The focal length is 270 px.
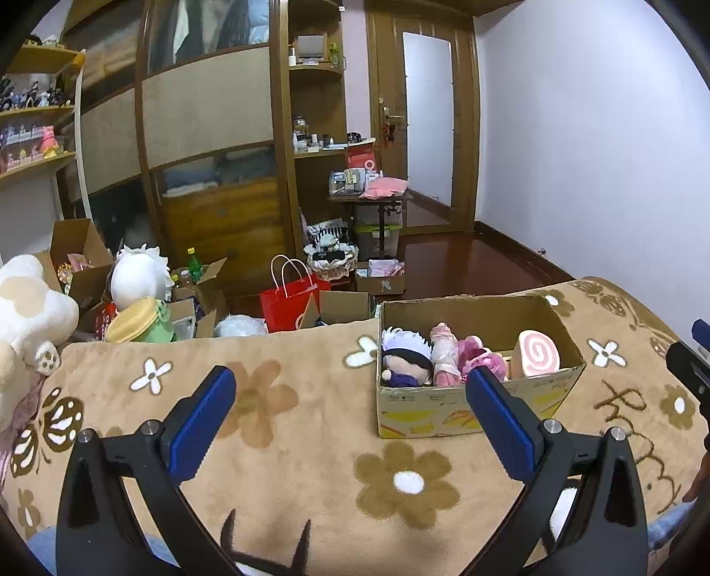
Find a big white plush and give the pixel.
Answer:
(27, 306)

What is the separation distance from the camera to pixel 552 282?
56.22 inches

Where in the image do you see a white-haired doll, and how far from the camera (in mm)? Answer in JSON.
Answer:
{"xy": [406, 357], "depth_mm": 306}

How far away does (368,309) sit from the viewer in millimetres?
895

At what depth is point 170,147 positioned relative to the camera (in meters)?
0.923

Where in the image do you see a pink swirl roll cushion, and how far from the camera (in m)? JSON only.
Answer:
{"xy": [537, 355], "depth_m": 0.254}

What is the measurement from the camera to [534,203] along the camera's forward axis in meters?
1.497

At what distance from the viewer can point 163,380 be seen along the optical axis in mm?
361

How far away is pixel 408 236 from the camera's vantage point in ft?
7.033

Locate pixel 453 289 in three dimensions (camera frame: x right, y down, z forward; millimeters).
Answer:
(571, -2, 1469)

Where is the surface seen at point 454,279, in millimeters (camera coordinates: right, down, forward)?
(614, -63, 1563)

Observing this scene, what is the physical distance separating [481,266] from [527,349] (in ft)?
5.227

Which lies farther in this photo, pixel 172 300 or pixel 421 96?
pixel 421 96

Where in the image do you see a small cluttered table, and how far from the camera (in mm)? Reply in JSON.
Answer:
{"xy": [378, 202], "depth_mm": 1226}

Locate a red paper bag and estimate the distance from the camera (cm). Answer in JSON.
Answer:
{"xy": [289, 301], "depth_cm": 87.2}

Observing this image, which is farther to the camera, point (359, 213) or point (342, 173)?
point (359, 213)

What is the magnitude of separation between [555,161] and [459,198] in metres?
0.914

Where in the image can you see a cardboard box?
[467,414]

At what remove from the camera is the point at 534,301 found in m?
0.333

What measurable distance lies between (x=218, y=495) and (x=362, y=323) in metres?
0.371

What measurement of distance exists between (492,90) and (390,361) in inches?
90.24

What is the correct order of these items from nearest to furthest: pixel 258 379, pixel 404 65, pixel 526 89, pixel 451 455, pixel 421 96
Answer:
pixel 451 455 → pixel 258 379 → pixel 526 89 → pixel 404 65 → pixel 421 96

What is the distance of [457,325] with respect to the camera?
0.367 metres
